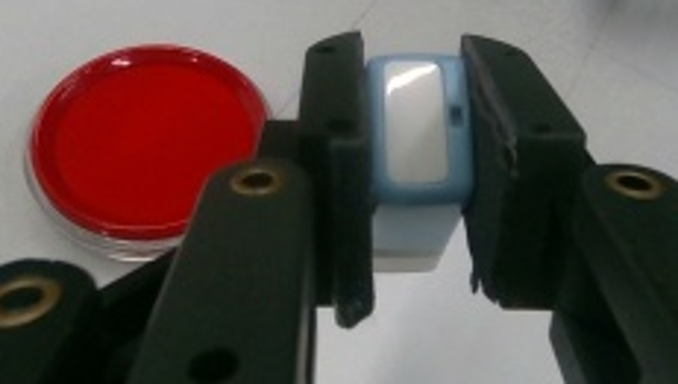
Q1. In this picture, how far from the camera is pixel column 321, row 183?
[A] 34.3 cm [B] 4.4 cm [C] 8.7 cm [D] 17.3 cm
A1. [C] 8.7 cm

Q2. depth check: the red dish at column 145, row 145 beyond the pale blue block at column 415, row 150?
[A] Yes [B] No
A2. [A] Yes

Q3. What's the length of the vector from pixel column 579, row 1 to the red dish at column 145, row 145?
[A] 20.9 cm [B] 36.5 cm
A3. [A] 20.9 cm

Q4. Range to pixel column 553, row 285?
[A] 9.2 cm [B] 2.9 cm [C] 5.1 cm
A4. [A] 9.2 cm

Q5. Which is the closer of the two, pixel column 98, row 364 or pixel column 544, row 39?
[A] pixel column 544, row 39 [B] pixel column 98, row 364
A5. [B] pixel column 98, row 364

